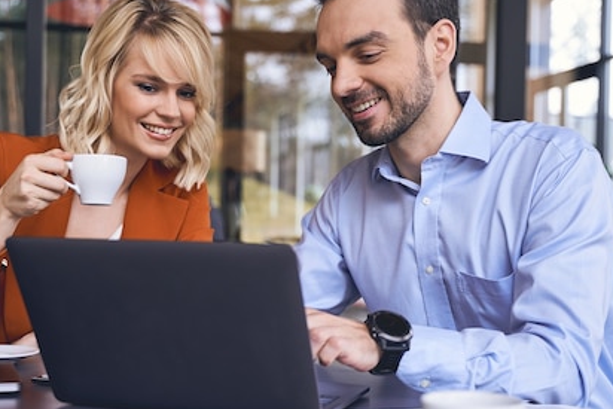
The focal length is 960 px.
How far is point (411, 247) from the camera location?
170cm

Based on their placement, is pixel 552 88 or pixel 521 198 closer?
pixel 521 198

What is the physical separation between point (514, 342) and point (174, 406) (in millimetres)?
498

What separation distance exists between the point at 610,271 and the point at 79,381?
2.66ft

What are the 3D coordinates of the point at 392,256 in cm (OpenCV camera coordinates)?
(15, 9, 174)

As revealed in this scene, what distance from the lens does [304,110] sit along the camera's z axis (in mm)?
7860

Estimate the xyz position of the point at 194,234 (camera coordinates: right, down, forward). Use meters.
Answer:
(-0.25, 0.07, 2.09)

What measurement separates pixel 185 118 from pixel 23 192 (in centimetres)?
56

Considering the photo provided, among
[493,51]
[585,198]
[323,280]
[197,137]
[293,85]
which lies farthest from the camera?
[293,85]

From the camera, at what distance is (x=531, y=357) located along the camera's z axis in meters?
1.31

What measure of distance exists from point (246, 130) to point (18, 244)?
22.4 feet

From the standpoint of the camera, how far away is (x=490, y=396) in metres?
0.79

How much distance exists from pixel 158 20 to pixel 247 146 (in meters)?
5.78

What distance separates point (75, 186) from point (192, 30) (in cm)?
65

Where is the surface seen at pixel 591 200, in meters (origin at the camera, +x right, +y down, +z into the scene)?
(0.44, -0.01, 1.49)

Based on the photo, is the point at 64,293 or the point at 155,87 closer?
the point at 64,293

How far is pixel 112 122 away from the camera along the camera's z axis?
2.13 meters

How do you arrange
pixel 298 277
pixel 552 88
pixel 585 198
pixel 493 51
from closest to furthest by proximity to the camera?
pixel 298 277, pixel 585 198, pixel 493 51, pixel 552 88

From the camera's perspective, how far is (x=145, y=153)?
2096 mm

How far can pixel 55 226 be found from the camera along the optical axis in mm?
2013

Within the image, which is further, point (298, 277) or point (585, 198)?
point (585, 198)

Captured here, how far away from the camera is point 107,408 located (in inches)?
44.1

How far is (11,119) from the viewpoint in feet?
25.3
